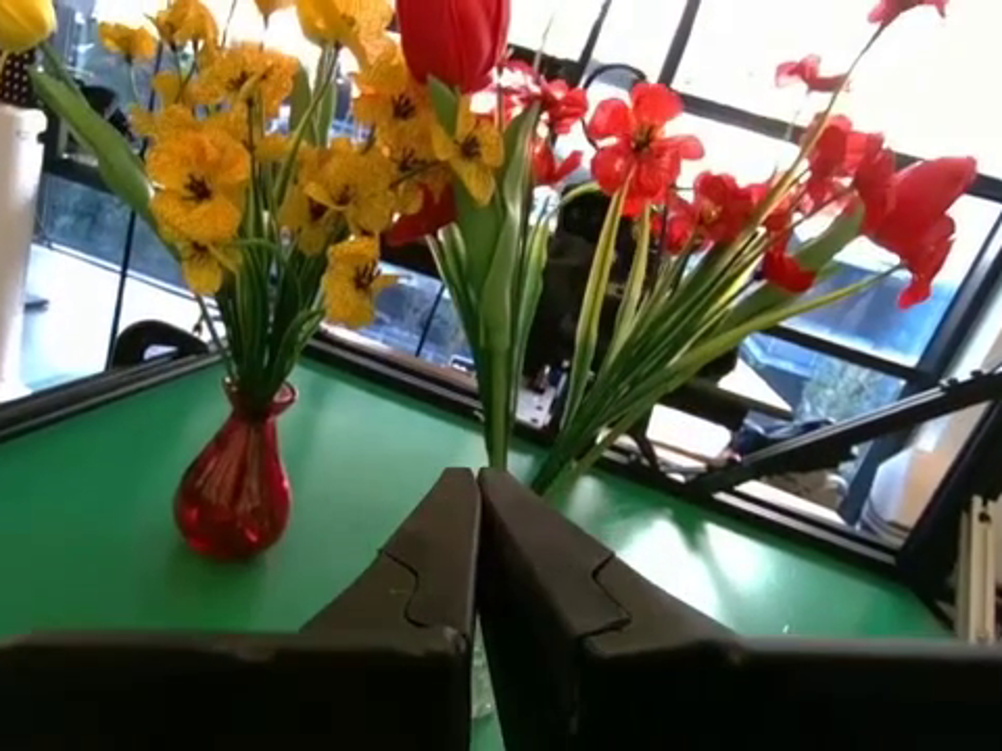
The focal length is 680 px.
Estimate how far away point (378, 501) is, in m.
0.521
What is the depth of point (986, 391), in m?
0.621
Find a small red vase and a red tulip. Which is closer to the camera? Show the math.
Small red vase: at (234, 493), depth ~ 37.9 cm
Red tulip: at (451, 38), depth ~ 23.3 cm
Compare the depths: 23.3 < 37.9
Closer: red tulip
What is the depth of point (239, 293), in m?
0.305
